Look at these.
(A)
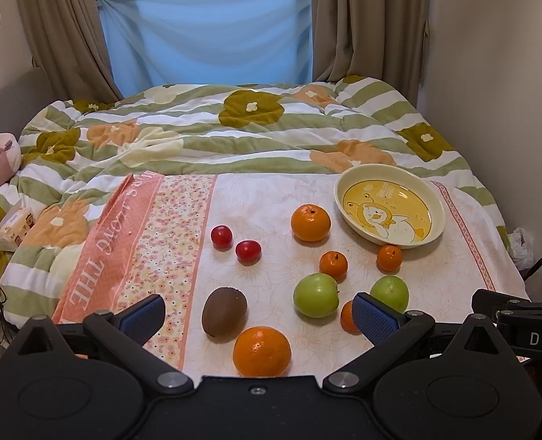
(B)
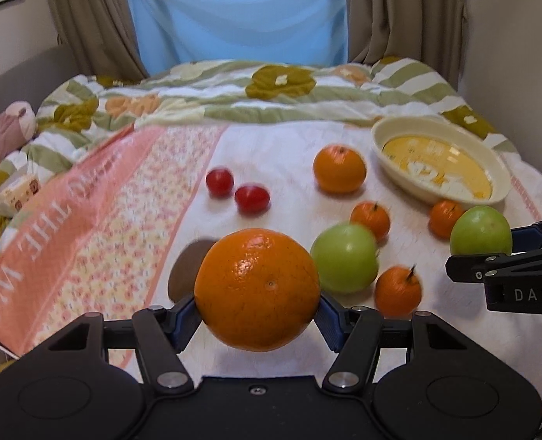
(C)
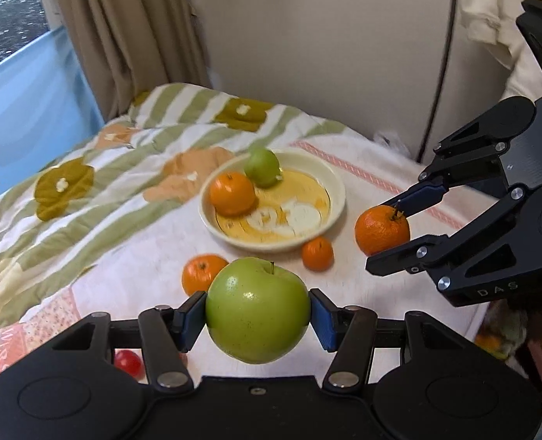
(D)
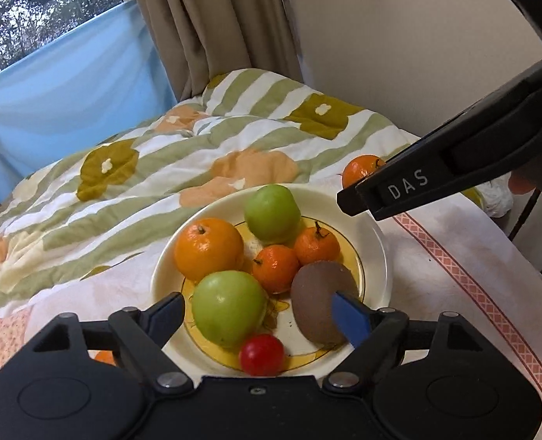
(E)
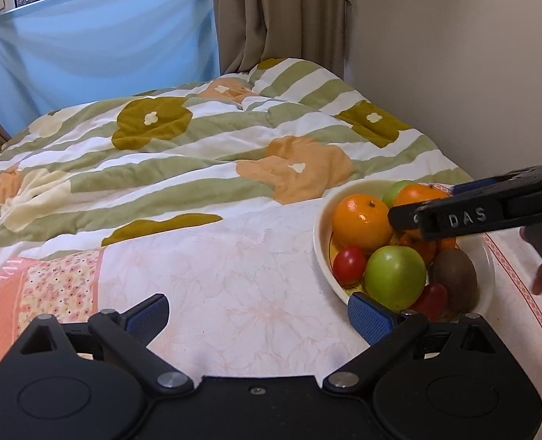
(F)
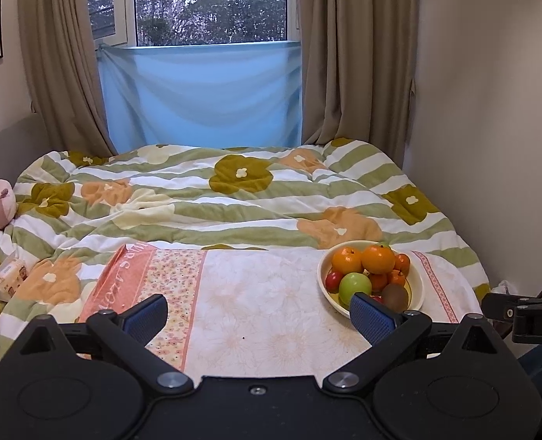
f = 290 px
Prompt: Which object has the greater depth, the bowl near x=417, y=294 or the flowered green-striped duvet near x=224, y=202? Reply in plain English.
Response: The flowered green-striped duvet is deeper.

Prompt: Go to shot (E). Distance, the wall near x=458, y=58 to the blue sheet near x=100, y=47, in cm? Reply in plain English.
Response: That's roughly 141.9cm.

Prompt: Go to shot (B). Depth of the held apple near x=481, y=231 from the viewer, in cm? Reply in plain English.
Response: 15.6cm or so.

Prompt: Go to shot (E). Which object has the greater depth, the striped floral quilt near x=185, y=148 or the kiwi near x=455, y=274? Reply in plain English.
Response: Farther: the striped floral quilt

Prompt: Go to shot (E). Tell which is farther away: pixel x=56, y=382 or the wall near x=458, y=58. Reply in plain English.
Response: My answer is the wall near x=458, y=58.

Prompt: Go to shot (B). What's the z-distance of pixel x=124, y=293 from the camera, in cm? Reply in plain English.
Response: 22.9cm or so.

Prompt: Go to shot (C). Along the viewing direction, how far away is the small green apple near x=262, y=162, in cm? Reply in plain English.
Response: Around 40.8cm.

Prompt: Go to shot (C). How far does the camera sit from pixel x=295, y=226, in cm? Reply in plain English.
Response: Estimated at 37.3cm.

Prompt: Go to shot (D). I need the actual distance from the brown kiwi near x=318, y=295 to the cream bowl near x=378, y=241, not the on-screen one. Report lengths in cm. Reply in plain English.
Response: Roughly 7.2cm.

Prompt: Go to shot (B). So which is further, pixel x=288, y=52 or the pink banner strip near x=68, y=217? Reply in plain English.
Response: Probably pixel x=288, y=52.

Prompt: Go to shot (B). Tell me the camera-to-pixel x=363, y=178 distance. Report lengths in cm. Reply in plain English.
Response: I'd say 29.7cm.

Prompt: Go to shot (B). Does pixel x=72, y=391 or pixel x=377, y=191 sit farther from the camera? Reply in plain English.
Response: My answer is pixel x=377, y=191.

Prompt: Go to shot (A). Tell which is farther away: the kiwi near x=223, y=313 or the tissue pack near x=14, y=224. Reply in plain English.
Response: The more distant is the tissue pack.

